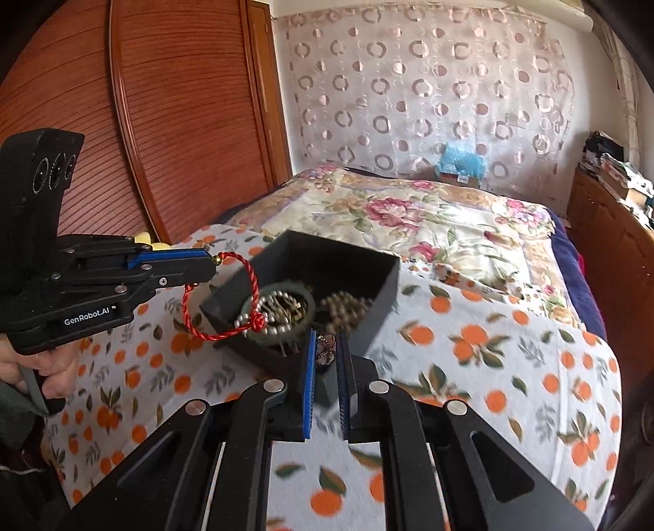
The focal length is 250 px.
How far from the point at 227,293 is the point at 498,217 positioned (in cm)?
113.2

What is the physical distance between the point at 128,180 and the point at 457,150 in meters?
1.985

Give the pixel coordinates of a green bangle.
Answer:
(249, 302)

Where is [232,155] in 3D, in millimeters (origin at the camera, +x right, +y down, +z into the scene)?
(-431, -563, 1021)

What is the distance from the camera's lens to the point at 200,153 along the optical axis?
86.1 centimetres

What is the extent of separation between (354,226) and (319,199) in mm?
307

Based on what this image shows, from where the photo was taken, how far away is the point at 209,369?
8.20 inches

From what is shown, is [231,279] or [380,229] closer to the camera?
[231,279]

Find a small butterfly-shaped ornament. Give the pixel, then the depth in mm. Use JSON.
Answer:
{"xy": [326, 352], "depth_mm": 113}

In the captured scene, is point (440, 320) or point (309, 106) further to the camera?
point (309, 106)

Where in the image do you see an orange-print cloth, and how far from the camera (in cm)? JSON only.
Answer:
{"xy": [491, 347], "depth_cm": 18.6}

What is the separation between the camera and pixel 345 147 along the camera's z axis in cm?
191.1

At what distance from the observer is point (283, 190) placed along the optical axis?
119.6cm

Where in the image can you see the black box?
[380,286]

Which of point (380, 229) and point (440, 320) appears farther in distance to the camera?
point (380, 229)

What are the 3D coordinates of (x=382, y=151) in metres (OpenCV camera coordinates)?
(0.455, -0.990, 1.795)

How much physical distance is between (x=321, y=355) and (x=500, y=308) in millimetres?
209

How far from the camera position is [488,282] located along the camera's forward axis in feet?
2.024

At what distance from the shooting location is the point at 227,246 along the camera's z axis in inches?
14.44

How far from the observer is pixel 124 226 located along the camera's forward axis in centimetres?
68.0

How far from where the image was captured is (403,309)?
0.779 feet
